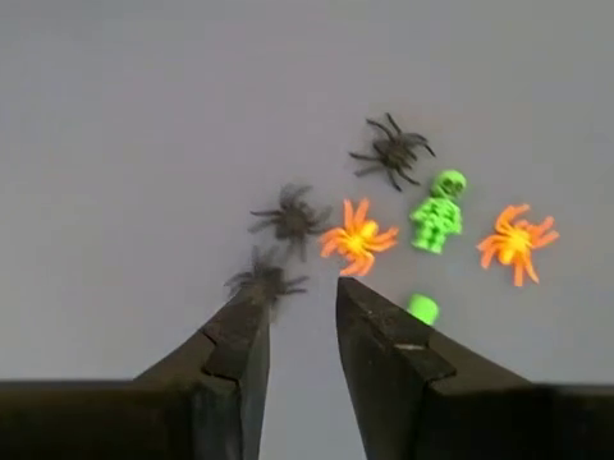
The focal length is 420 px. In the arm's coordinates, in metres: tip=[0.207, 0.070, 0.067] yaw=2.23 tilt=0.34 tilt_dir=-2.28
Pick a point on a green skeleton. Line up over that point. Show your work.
Green skeleton: at (435, 212)
Where the gripper would land: (301, 266)
Offset right in the picture: about 0.056 m
Offset up in the picture: about 0.024 m
Picture right, in the arm's axes = (cos(yaw), sin(yaw)) = (cos(2.23), sin(2.23)) = (-0.612, 0.790)
Picture up, in the arm's axes = (-sin(yaw), cos(yaw)) = (-0.790, -0.612)
Move = offset right * picture right + offset up * picture up = 0.056 * (-0.612, 0.790) + 0.024 * (-0.790, -0.612) = (-0.053, 0.030) m
Target = tip + move = (0.207, 0.070) + (-0.053, 0.030) = (0.154, 0.100) m
Length of the move = sqrt((-0.053)^2 + 0.030^2) = 0.061 m
Lined up to begin with (within 0.02 m)? 0.061 >= 0.02, so no
